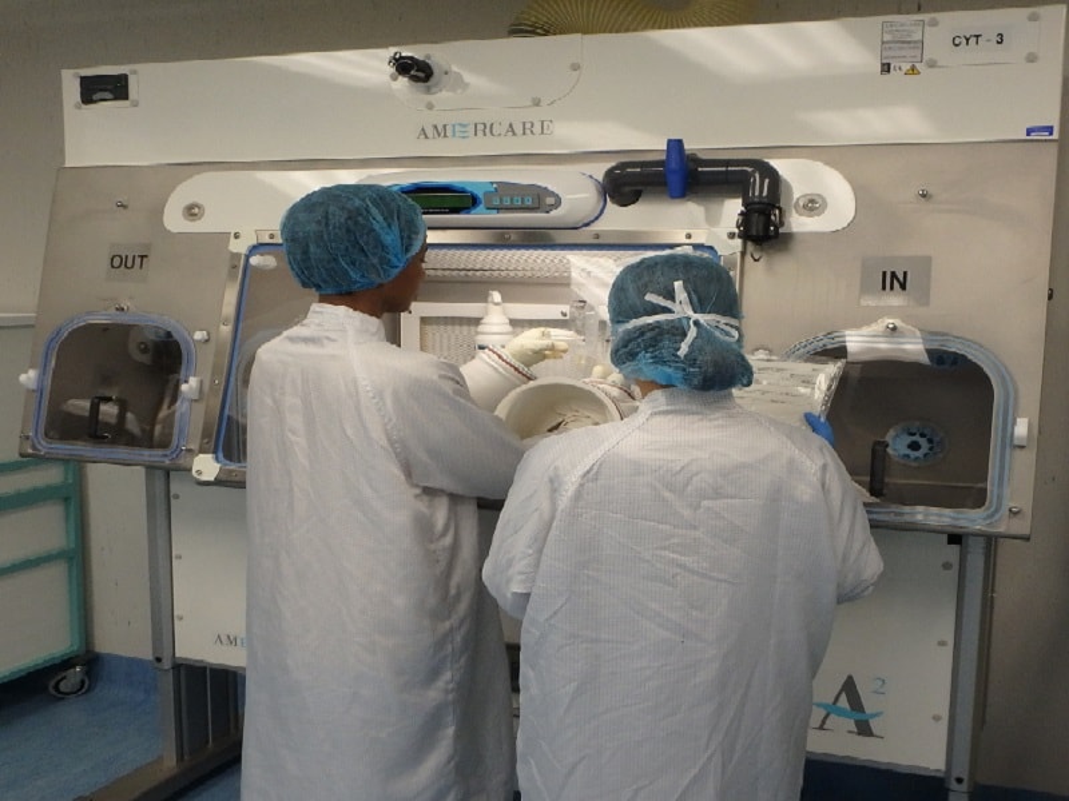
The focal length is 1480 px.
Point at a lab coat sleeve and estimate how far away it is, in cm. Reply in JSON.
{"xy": [523, 530], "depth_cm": 249.3}
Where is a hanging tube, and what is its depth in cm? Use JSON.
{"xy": [708, 175], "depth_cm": 295.9}
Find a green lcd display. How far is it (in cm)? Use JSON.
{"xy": [441, 200], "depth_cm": 315.0}
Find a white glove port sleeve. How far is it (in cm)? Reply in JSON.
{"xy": [493, 377], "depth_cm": 299.6}
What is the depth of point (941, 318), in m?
2.825
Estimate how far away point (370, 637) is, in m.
2.706
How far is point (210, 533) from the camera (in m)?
3.567
